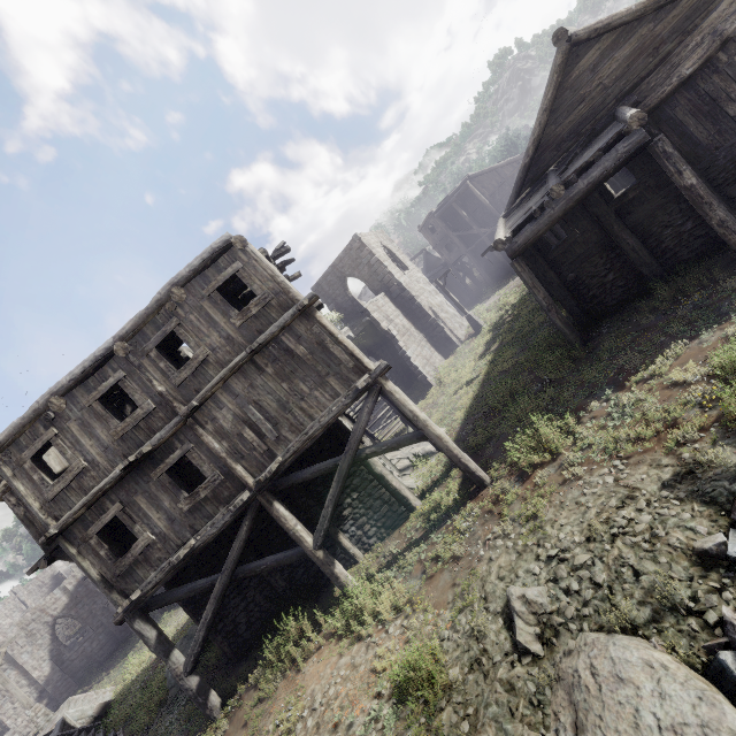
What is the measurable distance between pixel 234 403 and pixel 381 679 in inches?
283

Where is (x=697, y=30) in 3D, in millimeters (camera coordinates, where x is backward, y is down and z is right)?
(-9727, -8921, 8708)

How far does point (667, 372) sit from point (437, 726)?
8489 mm

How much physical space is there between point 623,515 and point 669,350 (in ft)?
16.8

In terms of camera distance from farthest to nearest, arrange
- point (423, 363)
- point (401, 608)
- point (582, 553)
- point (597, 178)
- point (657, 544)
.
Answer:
point (423, 363)
point (597, 178)
point (401, 608)
point (582, 553)
point (657, 544)

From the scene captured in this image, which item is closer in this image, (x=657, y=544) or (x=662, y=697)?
(x=662, y=697)

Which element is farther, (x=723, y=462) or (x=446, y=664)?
(x=446, y=664)

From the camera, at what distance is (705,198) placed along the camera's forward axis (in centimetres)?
946

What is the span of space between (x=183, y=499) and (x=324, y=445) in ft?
14.7

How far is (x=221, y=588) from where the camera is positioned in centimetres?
998

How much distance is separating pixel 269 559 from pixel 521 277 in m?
11.9

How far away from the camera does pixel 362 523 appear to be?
40.9 ft

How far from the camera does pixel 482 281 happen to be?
43812mm

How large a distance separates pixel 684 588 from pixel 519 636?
2508 millimetres

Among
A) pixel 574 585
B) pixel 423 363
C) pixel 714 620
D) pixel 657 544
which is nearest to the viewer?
pixel 714 620

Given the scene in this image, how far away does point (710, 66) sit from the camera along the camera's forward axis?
990cm

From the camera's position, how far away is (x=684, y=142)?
10781 millimetres

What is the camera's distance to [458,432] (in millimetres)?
15414

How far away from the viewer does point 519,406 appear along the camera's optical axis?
12.0 metres

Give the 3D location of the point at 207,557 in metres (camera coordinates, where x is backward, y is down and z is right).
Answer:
(-12.16, 6.25, -5.30)

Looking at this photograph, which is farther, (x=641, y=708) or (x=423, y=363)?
(x=423, y=363)

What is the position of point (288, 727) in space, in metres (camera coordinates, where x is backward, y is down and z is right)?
(-7.46, 7.29, -1.62)

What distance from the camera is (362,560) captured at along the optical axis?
39.0ft
